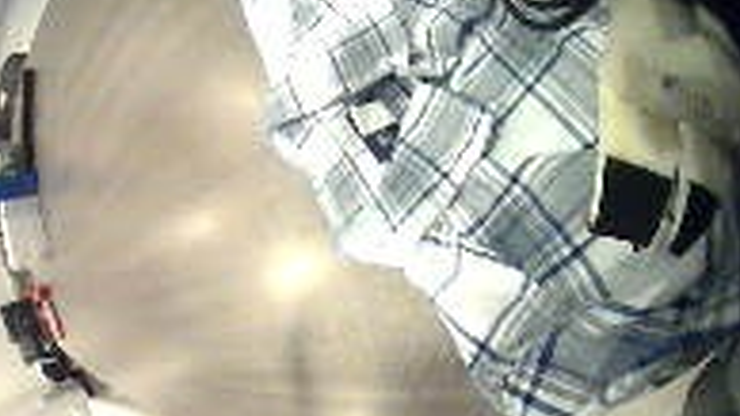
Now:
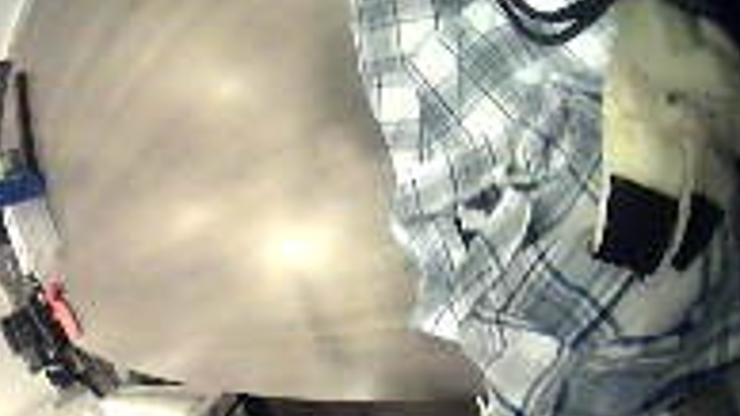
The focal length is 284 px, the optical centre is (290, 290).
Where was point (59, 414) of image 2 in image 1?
[48, 407]
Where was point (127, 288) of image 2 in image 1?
[100, 301]
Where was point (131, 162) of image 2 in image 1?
[107, 174]
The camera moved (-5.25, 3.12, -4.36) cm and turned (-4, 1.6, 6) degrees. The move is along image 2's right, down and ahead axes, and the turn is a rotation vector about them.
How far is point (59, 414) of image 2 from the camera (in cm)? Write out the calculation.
In image 1: (48, 407)
Lens distortion: too large to triangulate
Depth by eye ≈ 331.6 cm
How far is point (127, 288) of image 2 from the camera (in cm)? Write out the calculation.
In image 1: (100, 301)
Lens distortion: too large to triangulate
Depth by eye ≈ 52.9 cm
